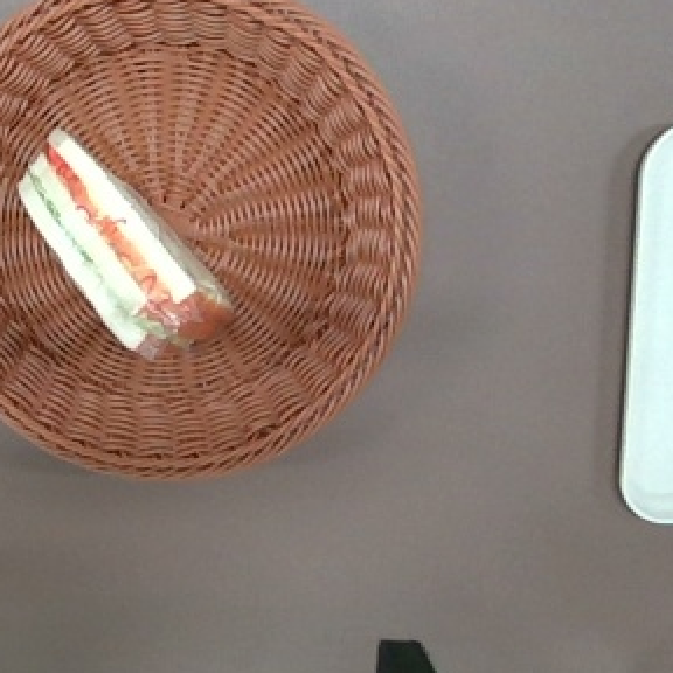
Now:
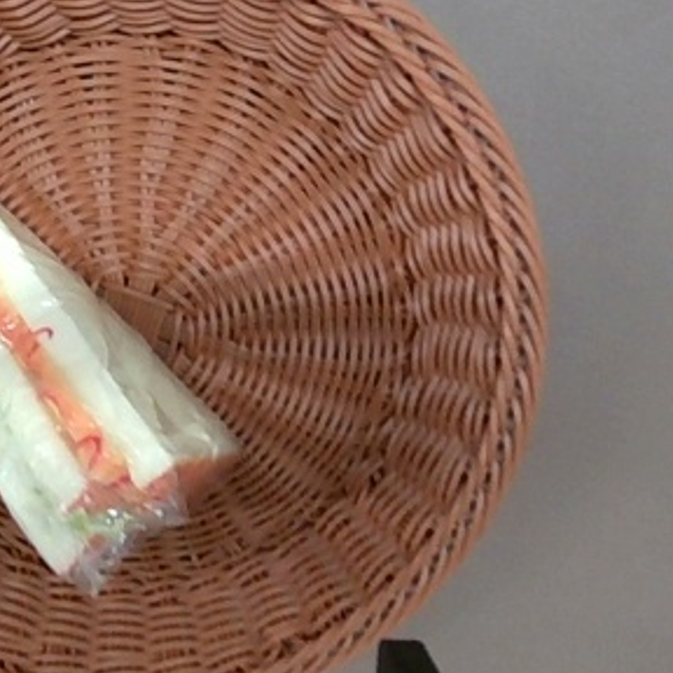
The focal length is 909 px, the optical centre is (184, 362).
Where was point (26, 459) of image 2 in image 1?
[112, 289]
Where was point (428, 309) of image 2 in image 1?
[355, 220]
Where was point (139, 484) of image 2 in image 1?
[177, 301]
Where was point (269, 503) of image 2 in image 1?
[253, 348]
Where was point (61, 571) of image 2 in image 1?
[132, 351]
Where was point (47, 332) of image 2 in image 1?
[123, 221]
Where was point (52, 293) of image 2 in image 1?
[125, 199]
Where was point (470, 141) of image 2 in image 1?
[373, 114]
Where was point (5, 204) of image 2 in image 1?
[90, 150]
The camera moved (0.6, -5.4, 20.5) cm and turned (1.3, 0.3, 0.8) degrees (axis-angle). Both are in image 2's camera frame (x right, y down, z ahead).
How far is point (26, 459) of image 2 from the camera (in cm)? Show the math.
Match in image 1: (112, 289)
Lens distortion: small
Corrected for the turn = (112, 289) rotated by (-1.3, -0.3, -0.8) degrees = (106, 311)
Shift in y = 311 - 459 = -148 px
Pixels from centre = 311 - 362 = -51 px
Depth = (focal length · move down - pixels from centre · move ahead) / shift = (909 · (-5.4) - (-51) · 20.5) / (-148) = (-4908.6 - (-1045.5)) / (-148) = -3863.1 / (-148) = 26.1 cm
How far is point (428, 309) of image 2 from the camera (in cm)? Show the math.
Match in image 1: (355, 220)
Lens distortion: small
Corrected for the turn = (355, 220) rotated by (-1.3, -0.3, -0.8) degrees = (348, 239)
Shift in x = 348 - 428 = -80 px
Pixels from centre = 348 - 184 = 164 px
Depth = (focal length · move right - pixels from centre · move ahead) / shift = (909 · 0.6 - 164 · 20.5) / (-80) = (545.4 - 3362) / (-80) = -2816.6 / (-80) = 35.2 cm
